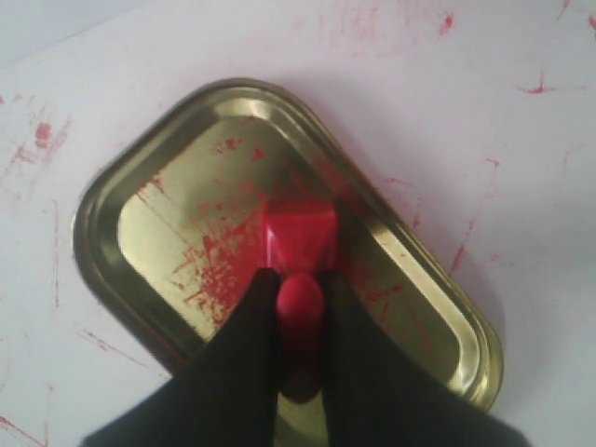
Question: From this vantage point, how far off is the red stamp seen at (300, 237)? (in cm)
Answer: 11.4

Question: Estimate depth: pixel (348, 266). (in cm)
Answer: 14.6

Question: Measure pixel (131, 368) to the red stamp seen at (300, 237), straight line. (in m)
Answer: 0.087

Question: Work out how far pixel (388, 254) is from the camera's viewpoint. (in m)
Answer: 0.144

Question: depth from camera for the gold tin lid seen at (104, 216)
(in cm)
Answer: 14.8

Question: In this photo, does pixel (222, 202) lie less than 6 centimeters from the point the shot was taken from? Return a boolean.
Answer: False

